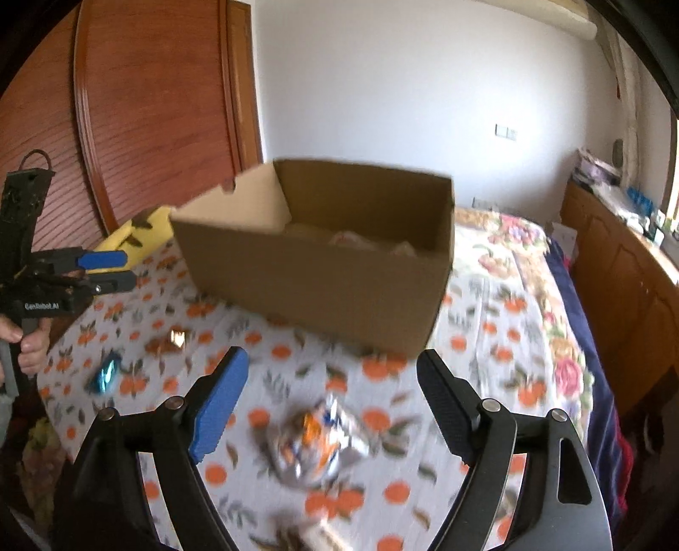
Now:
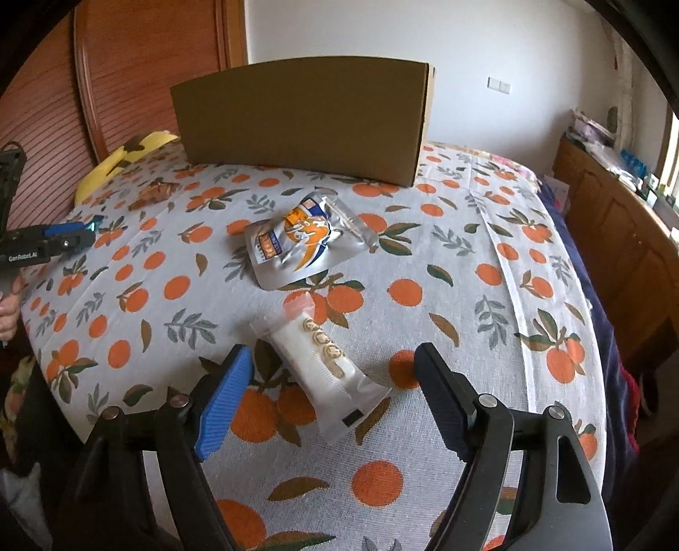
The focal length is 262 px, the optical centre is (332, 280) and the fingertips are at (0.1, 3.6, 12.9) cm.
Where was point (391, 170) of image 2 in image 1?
[401, 342]
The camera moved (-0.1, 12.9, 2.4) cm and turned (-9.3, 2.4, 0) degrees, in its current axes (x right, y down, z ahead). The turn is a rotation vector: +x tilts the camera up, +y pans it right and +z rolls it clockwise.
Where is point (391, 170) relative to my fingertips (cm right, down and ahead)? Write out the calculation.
Match in image 1: (401, 342)
Lens distortion: too large to triangulate
Estimated depth ~ 22.6 cm
Right of the camera ~ 5.6 cm
Down from the camera ~ -10.4 cm
From the fingertips = (right, down, depth) - fingertips = (5.6, -10.4, 22.6) - (0.1, 3.6, 12.9) = (5.5, -14.0, 9.7) cm
Would the fingertips close on that exact spot? no
